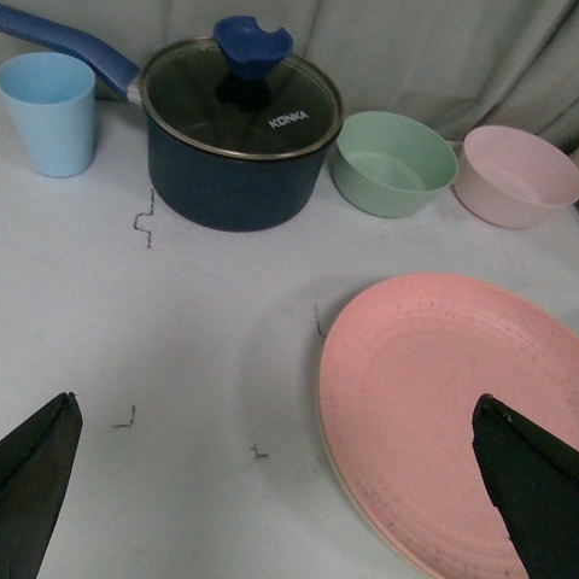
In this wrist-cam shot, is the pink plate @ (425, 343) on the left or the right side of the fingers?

Right.

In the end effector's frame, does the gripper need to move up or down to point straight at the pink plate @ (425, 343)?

It's down in the gripper's frame.

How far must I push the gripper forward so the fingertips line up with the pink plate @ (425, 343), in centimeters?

About 22.0 centimeters along the axis.

